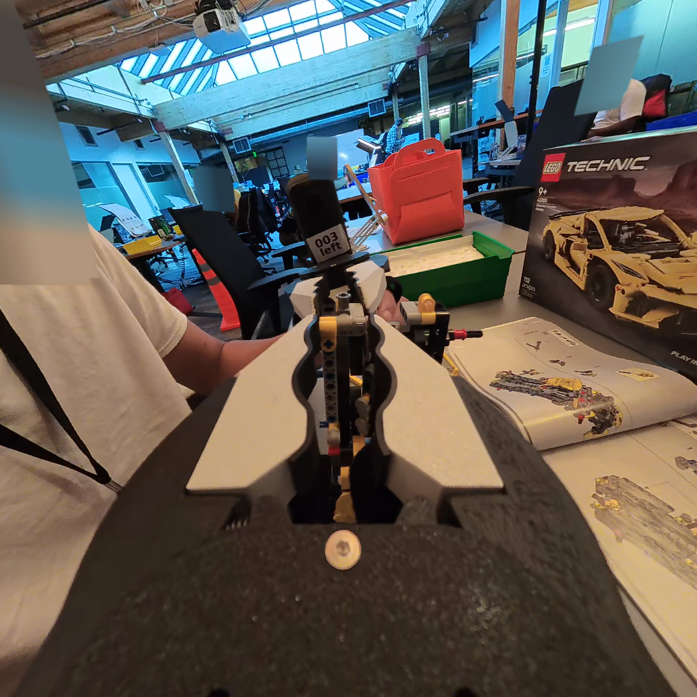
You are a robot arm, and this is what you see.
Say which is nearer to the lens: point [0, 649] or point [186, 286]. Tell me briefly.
It's point [0, 649].
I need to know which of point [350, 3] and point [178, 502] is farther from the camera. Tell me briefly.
Point [350, 3], it's more distant.
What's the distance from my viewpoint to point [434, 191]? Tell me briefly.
The camera is 103.2 centimeters from point [434, 191].
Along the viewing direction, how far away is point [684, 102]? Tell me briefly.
Close to 334.5 centimeters.
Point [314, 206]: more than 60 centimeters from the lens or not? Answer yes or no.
No
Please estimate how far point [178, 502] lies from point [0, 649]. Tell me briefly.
Roughly 31.7 centimeters in a straight line.
